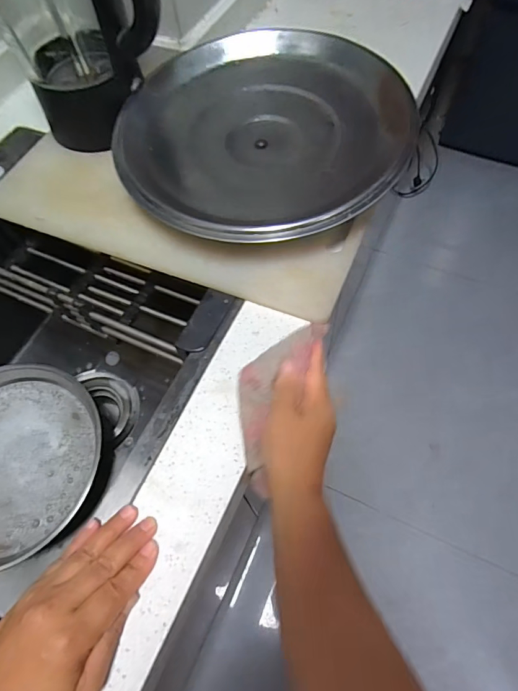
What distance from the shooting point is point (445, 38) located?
66.7 centimetres

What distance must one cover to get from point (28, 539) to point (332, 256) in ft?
1.593

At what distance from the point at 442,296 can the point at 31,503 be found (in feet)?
4.063

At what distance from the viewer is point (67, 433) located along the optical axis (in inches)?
21.58

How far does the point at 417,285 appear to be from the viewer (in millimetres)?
1357

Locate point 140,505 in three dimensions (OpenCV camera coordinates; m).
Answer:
(-0.100, 0.134, 0.344)

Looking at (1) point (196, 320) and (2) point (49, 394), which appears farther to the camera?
(2) point (49, 394)

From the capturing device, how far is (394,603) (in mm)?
1038

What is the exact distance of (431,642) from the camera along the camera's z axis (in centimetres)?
98.7

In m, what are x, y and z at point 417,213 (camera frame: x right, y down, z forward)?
(0.612, -0.509, 1.586)

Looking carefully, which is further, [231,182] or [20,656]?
[231,182]

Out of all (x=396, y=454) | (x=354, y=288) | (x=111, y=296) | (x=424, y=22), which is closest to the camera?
(x=111, y=296)

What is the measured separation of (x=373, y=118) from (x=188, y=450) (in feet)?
1.384

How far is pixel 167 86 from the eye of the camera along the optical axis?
0.525m

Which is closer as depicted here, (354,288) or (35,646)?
(35,646)

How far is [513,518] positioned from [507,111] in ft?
4.884

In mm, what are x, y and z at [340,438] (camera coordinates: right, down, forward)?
(235, 269, 1185)

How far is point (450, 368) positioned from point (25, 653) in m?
1.230

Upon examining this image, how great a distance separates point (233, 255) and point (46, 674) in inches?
15.12

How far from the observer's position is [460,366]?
1245mm

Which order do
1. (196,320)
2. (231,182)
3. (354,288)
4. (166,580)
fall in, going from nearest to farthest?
(166,580) < (196,320) < (231,182) < (354,288)

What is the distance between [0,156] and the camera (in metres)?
0.588

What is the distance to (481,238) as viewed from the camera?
151.9cm
